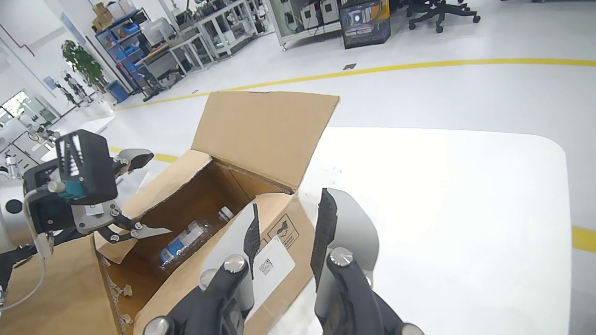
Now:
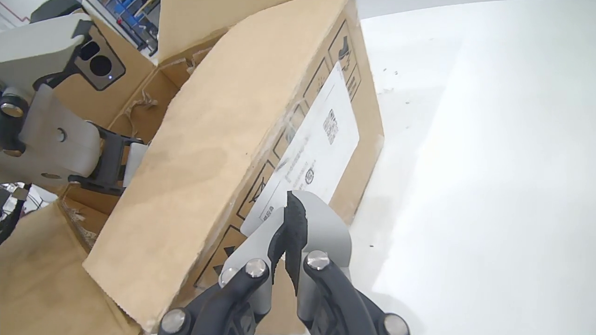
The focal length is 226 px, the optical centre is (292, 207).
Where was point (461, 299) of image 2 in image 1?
hidden
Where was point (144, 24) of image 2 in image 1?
[143, 72]
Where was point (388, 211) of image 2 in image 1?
hidden
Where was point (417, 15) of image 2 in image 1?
[360, 131]
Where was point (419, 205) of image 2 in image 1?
hidden
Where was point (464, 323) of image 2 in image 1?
hidden
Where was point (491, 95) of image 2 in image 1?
[394, 194]
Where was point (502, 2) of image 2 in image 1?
[412, 130]
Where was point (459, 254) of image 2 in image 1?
hidden
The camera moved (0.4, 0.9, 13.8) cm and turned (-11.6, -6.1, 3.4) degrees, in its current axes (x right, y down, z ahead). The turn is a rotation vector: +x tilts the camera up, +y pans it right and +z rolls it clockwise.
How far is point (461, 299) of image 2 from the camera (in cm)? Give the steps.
Match in image 1: hidden, so can't triangulate
Depth by eye ~ 16.7 cm
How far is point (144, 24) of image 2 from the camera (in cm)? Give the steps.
Match in image 1: (143, 72)
Lens distortion: too large to triangulate
Depth by eye ~ 402.7 cm
